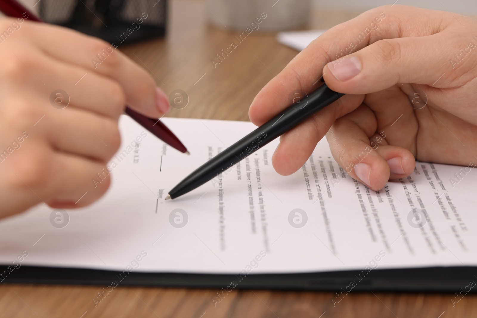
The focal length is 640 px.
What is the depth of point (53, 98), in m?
0.241
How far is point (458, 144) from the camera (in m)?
0.330
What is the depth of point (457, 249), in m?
0.256
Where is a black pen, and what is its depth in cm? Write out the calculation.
Position in the image: (257, 139)
Opposite edges: (165, 198), (333, 91)
Size in the image = √((333 - 165)² + (198 - 91)²) = 199 px
Physical size ≈ 9.3 cm
Depth = focal length · physical size / size in the image = 640 · 9.3 / 199 = 29.9 cm
